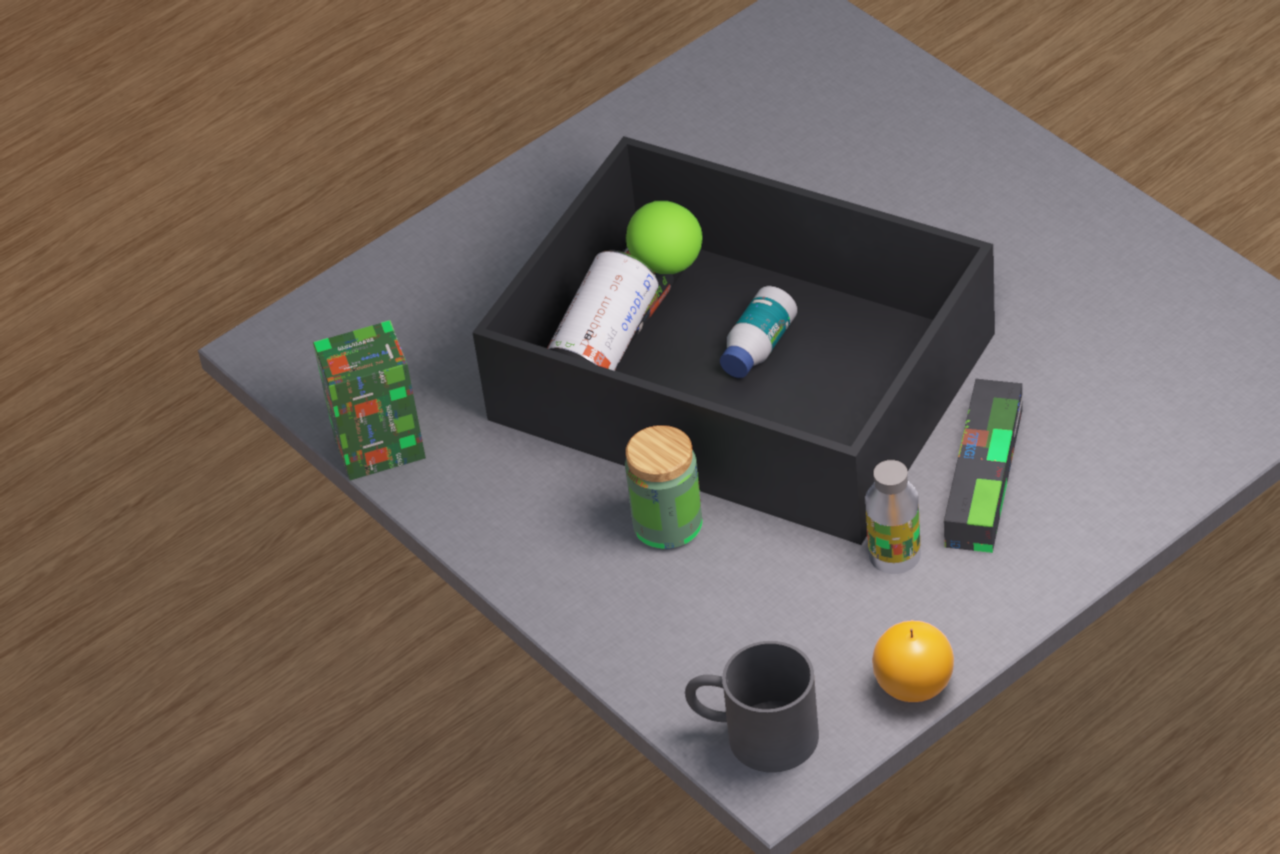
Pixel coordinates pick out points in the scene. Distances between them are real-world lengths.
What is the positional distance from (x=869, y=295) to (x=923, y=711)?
1.698 ft

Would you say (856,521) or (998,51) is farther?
(998,51)

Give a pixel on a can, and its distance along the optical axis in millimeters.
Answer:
[606,310], 3213 millimeters

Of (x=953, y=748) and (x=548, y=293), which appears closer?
(x=548, y=293)

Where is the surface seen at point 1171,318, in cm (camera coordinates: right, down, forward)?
(51.5, -10.5, 330.1)

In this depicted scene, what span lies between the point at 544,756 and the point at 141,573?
1.883ft

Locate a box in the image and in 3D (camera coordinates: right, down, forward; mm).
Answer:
[983,466], at (317, 36, 3137)

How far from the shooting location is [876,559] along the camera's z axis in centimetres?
310.3

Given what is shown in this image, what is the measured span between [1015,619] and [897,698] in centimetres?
14.8

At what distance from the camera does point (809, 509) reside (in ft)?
10.286

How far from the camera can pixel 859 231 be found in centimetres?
328.8

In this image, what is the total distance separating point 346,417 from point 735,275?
446 mm

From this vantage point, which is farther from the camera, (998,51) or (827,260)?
(998,51)

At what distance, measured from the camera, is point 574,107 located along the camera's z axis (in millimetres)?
4532

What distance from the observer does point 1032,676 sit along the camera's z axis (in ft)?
12.453

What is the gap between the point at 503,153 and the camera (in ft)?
14.701

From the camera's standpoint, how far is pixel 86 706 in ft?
12.754

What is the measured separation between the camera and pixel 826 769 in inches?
116.50

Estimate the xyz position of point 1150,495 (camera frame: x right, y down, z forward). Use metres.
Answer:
(0.472, 0.063, 3.145)
